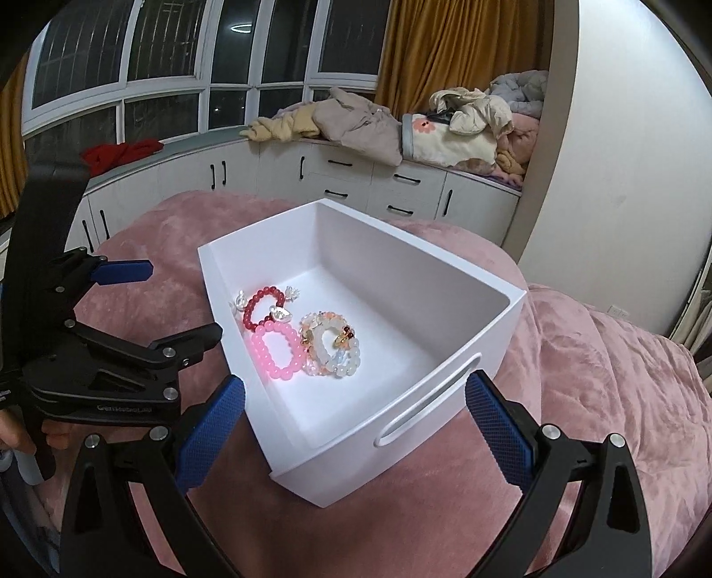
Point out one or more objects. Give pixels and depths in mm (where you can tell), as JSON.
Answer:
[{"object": "pink blanket", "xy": [579, 378], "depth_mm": 267}, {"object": "white plastic bin", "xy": [450, 285], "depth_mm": 206}, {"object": "red bead bracelet", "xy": [256, 307]}, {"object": "pink bead bracelet", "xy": [278, 351]}, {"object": "red cloth", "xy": [120, 154]}]

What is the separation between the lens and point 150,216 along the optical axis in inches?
17.95

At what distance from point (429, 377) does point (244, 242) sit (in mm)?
284

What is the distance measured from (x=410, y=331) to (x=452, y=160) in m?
1.092

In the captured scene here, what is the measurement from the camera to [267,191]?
5.033ft

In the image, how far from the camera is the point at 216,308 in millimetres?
185

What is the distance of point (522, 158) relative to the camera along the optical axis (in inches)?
39.77

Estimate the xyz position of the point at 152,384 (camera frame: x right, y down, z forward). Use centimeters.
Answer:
(-9.2, 4.0, 9.3)

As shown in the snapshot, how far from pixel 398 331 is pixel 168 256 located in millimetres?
370

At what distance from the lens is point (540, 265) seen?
2.948 ft

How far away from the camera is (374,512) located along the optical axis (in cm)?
14.7

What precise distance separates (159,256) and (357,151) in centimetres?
105.0

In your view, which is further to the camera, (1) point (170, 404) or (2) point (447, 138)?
(2) point (447, 138)

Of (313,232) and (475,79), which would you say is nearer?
(313,232)

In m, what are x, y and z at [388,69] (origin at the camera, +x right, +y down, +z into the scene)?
(0.209, -1.441, 1.295)

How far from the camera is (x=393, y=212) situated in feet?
4.439

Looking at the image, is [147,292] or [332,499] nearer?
[332,499]

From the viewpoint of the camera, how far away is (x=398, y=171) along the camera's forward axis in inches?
47.87
